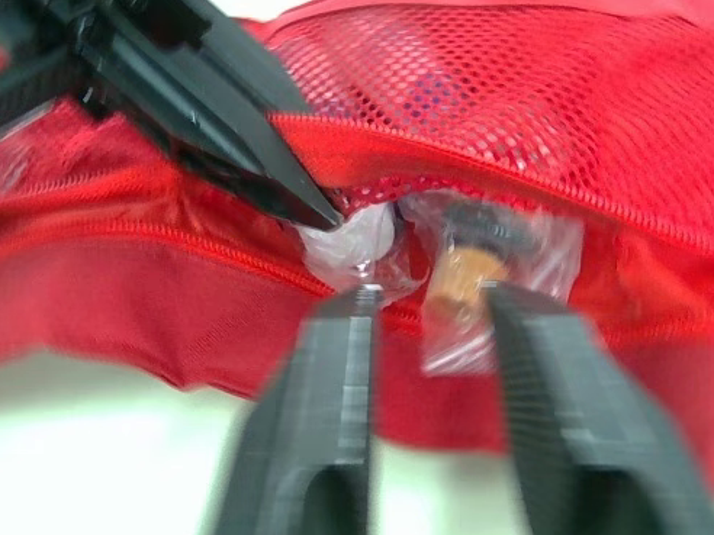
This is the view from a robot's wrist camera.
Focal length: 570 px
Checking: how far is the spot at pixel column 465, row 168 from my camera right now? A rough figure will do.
approximately 129 mm
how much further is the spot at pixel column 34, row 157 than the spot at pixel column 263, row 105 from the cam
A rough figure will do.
approximately 41 mm
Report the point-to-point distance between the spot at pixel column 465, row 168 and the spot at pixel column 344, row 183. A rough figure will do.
approximately 31 mm
